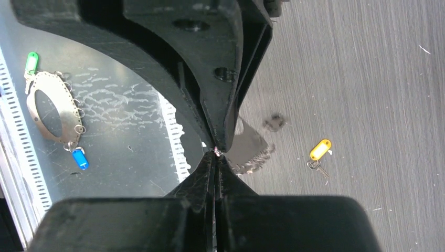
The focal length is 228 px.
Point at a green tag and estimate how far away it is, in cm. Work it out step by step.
Location: (32, 62)
Endpoints: (29, 74), (34, 52)
Size in the image = √((34 - 29)² + (74 - 52)²) = 23 px
Actual size ≈ 5.0 cm
Depth = focal length × actual size / size in the image = 228 × 5.0 / 23 = 49.6 cm
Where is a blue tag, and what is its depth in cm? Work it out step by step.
Location: (80, 159)
Endpoints: (76, 149), (85, 169)
Size in the image = √((85 - 76)² + (169 - 149)²) = 22 px
Actual size ≈ 5.2 cm
Depth = focal length × actual size / size in the image = 228 × 5.2 / 22 = 53.9 cm
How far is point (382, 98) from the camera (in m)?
0.423
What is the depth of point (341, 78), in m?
0.426
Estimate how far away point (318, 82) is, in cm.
43.3
